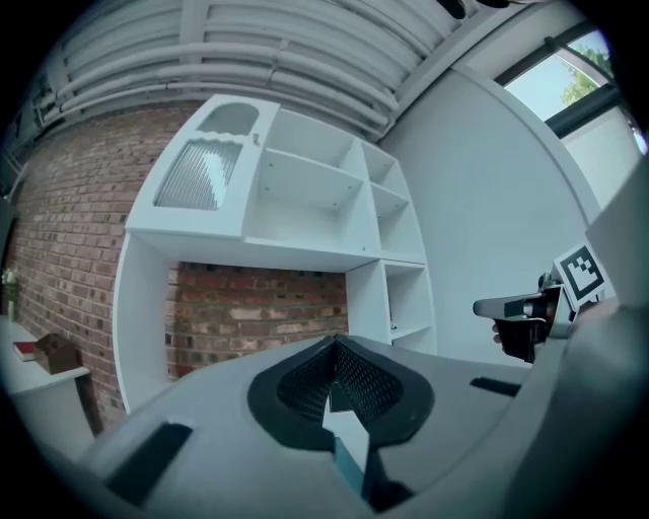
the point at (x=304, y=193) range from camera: 60.0 cm
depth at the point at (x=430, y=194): 86.9 cm
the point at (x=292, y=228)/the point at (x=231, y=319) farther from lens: the point at (x=292, y=228)
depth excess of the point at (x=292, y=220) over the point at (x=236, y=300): 11.2 cm
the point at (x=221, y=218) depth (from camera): 28.0 cm
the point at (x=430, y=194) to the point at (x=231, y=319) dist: 129.0 cm
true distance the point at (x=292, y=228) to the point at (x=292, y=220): 3.9 cm
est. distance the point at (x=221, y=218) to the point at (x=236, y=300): 35.9 cm
